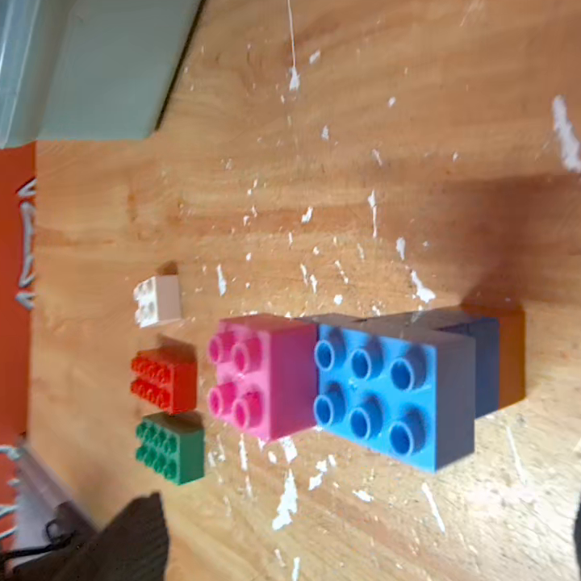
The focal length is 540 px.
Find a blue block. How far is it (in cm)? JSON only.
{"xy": [394, 373], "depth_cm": 15.1}
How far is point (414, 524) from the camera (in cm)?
24.8
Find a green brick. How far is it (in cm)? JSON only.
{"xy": [169, 436], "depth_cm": 38.3}
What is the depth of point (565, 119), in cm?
20.4
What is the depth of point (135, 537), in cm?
8.6
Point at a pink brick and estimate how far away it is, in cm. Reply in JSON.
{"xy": [260, 345], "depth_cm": 16.9}
